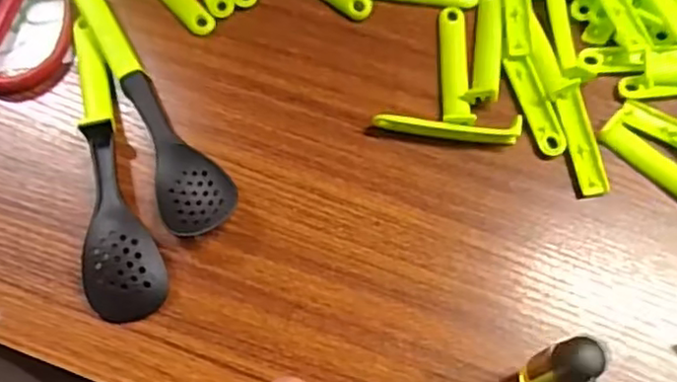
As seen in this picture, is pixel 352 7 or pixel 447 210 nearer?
pixel 447 210

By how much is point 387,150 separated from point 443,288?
81 mm

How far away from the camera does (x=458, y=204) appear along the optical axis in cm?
34.3

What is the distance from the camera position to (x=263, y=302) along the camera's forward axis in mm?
326

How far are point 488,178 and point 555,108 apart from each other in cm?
5.4

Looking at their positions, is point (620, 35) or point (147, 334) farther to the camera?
point (620, 35)

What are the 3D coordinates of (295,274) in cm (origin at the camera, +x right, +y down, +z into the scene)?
(-2.2, 4.3, 33.2)

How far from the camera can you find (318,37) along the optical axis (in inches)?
15.14

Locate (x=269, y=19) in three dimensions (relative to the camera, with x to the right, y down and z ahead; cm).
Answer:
(-3.9, -9.6, 39.0)

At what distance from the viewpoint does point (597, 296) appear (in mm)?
321

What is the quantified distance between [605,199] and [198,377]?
226 mm

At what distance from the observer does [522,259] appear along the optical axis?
32.8 centimetres

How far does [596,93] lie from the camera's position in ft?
1.189

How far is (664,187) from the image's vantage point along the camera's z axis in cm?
34.2

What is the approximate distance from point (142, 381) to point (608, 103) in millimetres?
283

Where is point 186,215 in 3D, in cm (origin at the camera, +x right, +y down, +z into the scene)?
(-7.8, 1.4, 33.9)

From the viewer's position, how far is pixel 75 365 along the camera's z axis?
320 mm

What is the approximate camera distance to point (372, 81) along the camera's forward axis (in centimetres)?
37.3

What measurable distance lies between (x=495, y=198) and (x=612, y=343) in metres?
0.093

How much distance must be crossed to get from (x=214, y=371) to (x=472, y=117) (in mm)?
186

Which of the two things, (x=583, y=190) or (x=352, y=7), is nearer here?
(x=583, y=190)
